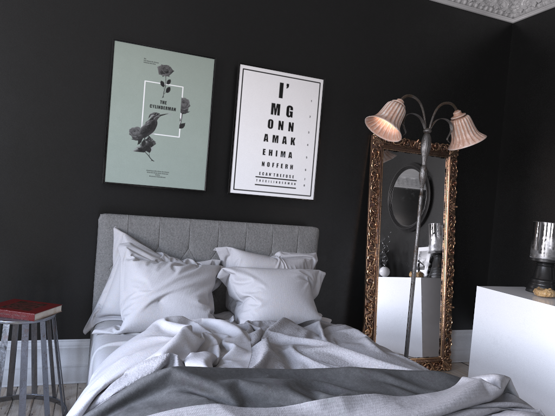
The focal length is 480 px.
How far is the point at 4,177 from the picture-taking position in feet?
11.2

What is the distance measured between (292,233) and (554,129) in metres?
2.63

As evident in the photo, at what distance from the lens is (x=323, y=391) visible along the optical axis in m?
2.02

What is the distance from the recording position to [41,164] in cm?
348

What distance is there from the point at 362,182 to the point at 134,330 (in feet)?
7.99

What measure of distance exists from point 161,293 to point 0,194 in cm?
141

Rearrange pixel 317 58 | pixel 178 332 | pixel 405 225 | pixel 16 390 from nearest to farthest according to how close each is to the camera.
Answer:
pixel 178 332 → pixel 16 390 → pixel 317 58 → pixel 405 225

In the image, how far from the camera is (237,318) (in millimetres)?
3383

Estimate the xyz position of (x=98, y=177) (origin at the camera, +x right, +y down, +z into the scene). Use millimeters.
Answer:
(-1352, -299, 3626)

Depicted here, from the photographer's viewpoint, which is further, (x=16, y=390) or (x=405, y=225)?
(x=405, y=225)

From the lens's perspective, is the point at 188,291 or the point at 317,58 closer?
the point at 188,291

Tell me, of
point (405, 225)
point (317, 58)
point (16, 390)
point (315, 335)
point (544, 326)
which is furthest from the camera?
point (405, 225)

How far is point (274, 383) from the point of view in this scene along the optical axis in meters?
1.92

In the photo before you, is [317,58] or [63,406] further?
[317,58]

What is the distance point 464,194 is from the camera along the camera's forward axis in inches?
192

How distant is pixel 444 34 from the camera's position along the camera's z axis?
184 inches

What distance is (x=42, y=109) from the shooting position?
346cm

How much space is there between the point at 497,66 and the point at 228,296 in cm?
361

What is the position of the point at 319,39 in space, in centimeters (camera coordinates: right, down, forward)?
(37, -155, 420)

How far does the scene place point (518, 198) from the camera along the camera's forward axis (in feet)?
15.6

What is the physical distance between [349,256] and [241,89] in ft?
5.84

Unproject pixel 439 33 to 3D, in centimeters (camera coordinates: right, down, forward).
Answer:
(157, -178, 464)

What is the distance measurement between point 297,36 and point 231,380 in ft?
10.4
